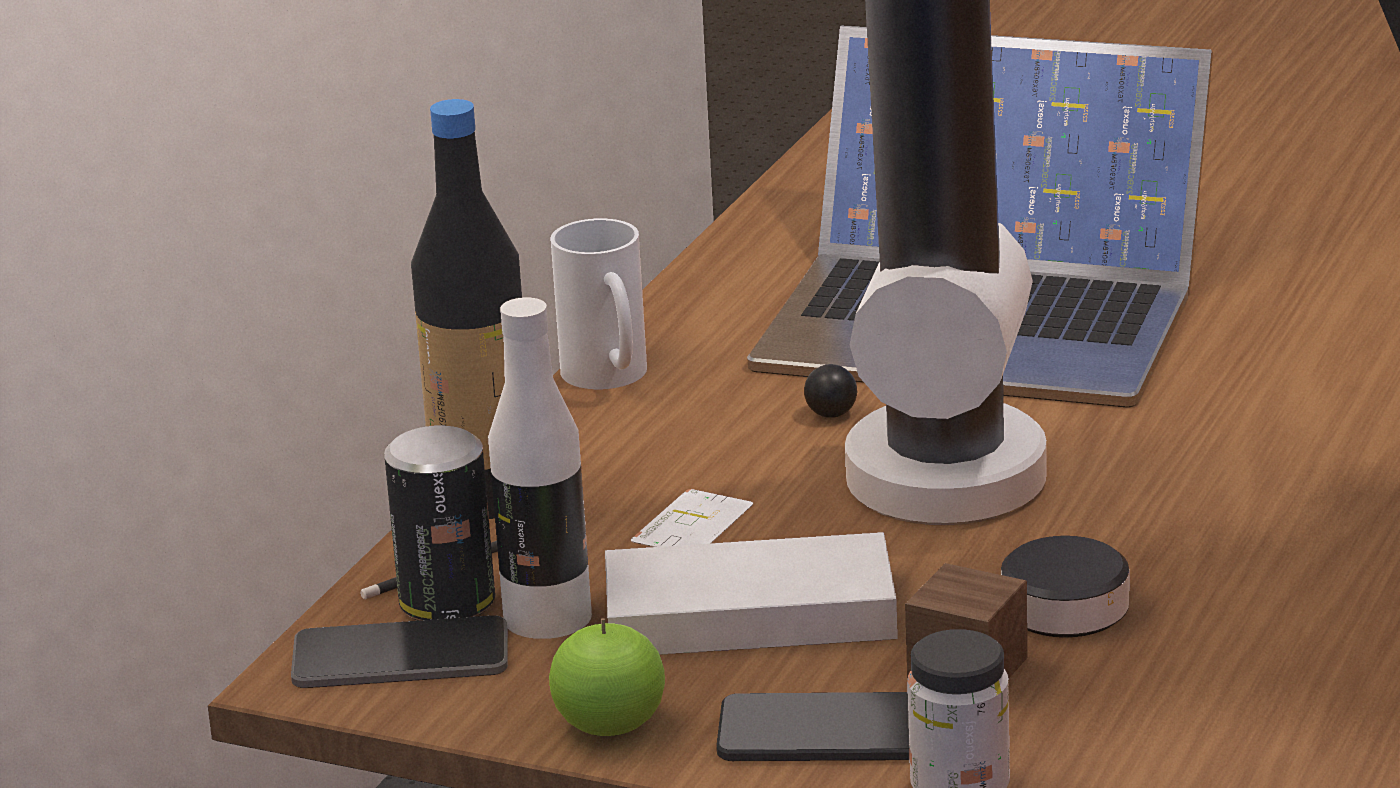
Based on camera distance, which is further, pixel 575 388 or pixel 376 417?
pixel 376 417

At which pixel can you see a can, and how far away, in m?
(440, 523), 2.422 m

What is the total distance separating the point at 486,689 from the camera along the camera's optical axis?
238.0 cm

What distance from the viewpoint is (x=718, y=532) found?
255.8cm

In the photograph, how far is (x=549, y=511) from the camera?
2396 mm

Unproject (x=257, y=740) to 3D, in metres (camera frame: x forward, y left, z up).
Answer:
(2.379, 0.290, -0.227)

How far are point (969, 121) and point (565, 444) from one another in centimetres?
35.4

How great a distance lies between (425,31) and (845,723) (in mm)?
1187

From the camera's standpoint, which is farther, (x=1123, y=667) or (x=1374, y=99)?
(x=1374, y=99)

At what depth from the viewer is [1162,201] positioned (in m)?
2.873

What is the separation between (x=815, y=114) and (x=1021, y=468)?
93.84 inches

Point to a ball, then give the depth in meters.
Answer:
(830, 390), 2.689 meters

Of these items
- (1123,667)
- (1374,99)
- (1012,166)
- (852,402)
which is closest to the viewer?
(1123,667)

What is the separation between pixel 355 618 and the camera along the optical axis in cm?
247.4

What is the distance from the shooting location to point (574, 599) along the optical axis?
2.433 m

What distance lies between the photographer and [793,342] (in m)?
2.807

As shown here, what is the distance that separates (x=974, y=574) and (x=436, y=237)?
0.452m

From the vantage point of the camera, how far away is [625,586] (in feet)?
7.973

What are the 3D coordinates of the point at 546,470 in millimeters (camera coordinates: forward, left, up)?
(2382, 101, -50)
